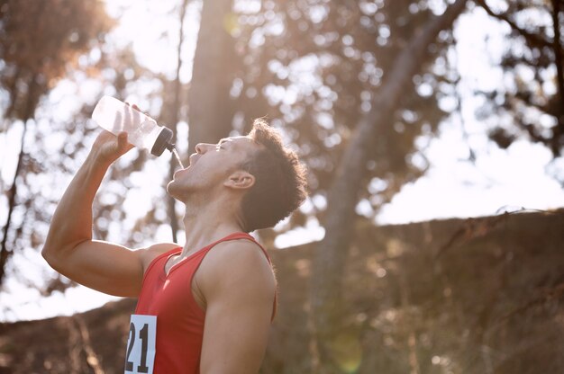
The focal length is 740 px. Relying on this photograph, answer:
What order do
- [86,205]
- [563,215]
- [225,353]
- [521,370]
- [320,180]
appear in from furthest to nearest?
[320,180] > [521,370] > [563,215] > [86,205] > [225,353]

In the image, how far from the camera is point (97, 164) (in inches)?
133

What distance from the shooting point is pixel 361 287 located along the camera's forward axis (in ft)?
38.1

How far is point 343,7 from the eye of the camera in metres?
11.7

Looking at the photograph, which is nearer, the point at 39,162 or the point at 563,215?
the point at 563,215

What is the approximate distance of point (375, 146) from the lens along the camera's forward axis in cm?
1104

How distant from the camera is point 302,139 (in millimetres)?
12867

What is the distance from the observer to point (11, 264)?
10.5 metres

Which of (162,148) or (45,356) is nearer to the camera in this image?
(162,148)

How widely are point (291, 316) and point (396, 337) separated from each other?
289cm

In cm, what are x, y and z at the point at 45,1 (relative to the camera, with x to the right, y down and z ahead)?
(-348, -273, 1084)

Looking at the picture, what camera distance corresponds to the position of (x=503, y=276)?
1005 centimetres

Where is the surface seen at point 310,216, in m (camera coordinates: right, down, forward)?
(0.52, 0.54, 13.52)

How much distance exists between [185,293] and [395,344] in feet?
19.6

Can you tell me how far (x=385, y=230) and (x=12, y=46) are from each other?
22.2 feet

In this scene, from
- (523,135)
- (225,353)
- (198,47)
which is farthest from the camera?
(523,135)

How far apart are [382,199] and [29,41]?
258 inches

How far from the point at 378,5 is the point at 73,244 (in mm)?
9037

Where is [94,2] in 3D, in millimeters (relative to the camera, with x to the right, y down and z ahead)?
(-2852, -2811, 11195)

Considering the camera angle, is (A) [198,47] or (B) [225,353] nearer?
(B) [225,353]

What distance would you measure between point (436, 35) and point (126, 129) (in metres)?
7.34

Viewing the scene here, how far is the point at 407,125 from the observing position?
12.5 m

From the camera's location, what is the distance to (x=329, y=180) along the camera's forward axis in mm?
13227
